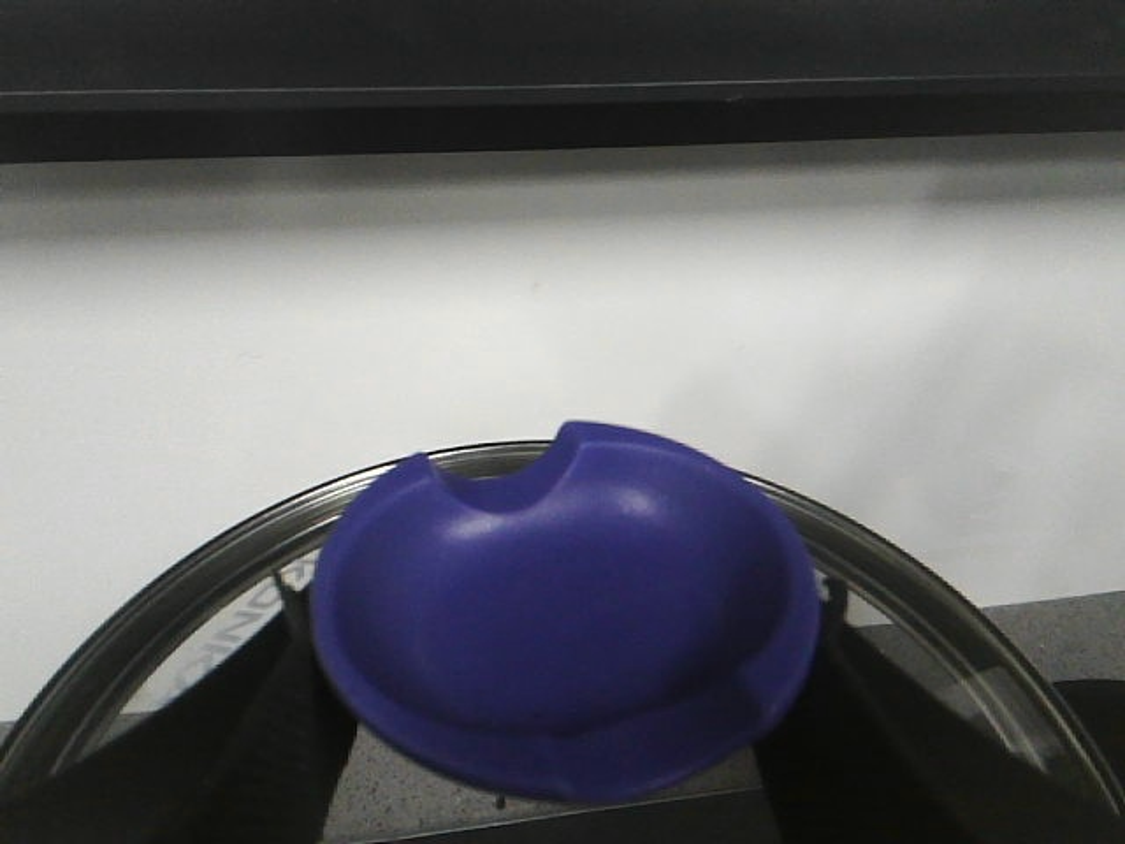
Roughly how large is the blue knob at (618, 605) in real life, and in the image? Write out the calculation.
True size ≈ 5.6 cm
Edges: (326, 669), (811, 564)
Size in pixels = √((811 - 326)² + (669 - 564)²) = 496 px
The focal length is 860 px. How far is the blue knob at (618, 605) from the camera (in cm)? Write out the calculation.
Distance = focal length · true size / size in pixels = 860 · 5.6 / 496 = 9.7 cm
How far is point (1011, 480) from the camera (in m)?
0.503
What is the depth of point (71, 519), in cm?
40.9
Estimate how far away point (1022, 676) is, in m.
0.203
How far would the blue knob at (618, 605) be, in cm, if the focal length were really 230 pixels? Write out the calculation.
Distance = focal length · true size / size in pixels = 230 · 5.6 / 496 = 2.6 cm
